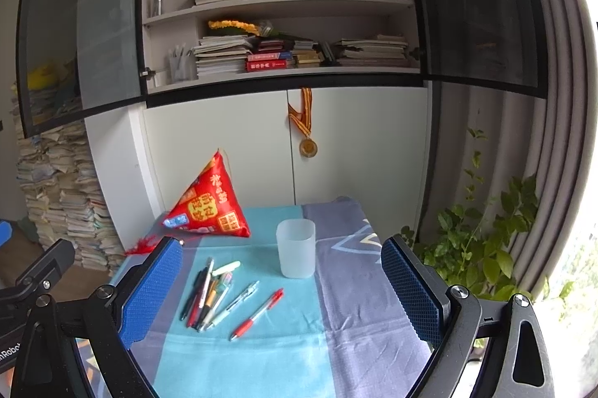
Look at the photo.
[INFO] the frosted cup at column 300, row 253 length: 113 millimeters
[INFO] nearer item, the medal at column 302, row 120 vs the red pen at column 279, row 294: the red pen
